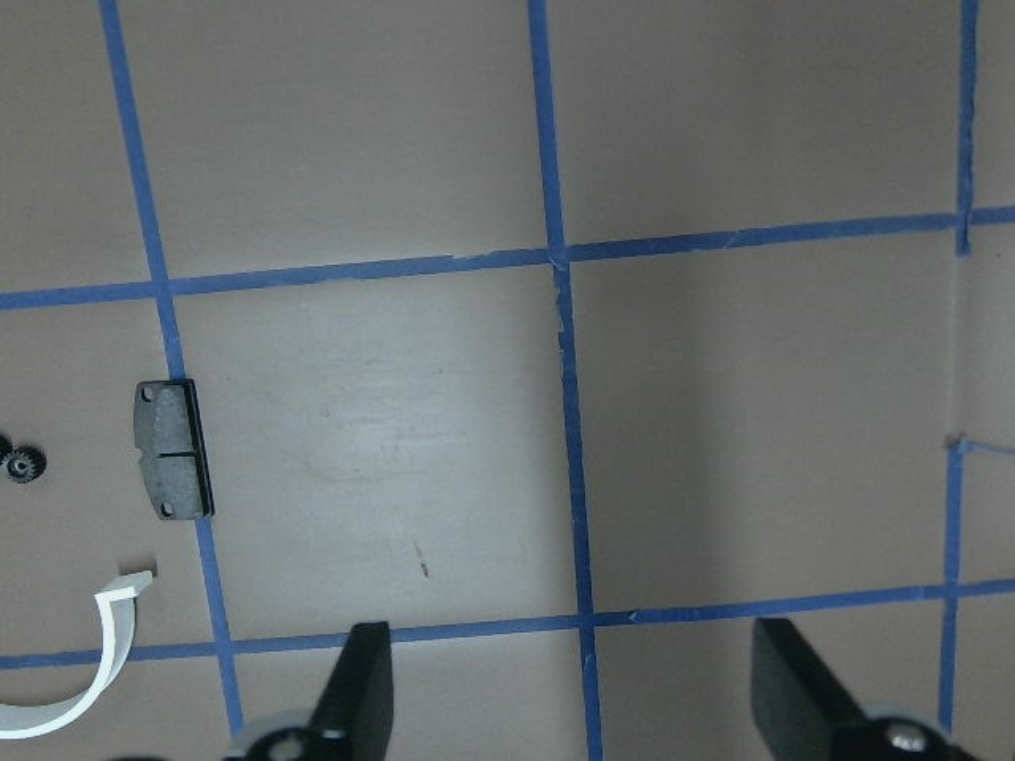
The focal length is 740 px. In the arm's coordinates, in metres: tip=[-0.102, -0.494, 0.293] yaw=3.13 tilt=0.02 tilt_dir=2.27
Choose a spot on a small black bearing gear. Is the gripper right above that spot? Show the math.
Small black bearing gear: at (22, 463)
Spot straight below the gripper: (528, 412)
Error right in the picture ≈ -0.319 m
Error up in the picture ≈ -0.025 m
Picture right, in the arm's axes = (cos(yaw), sin(yaw)) = (cos(3.13), sin(3.13)) = (-1.000, 0.012)
Picture up, in the arm's axes = (-sin(yaw), cos(yaw)) = (-0.012, -1.000)
Move = error right * picture right + error up * picture up = -0.319 * (-1.000, 0.012) + (-0.025) * (-0.012, -1.000) = (0.319, 0.021) m
Goal = tip + move = (-0.102, -0.494) + (0.319, 0.021) = (0.217, -0.473) m
Length of the move = sqrt(0.319^2 + 0.021^2) = 0.320 m
Lined up (within 0.02 m)? 0.320 >= 0.02, so no
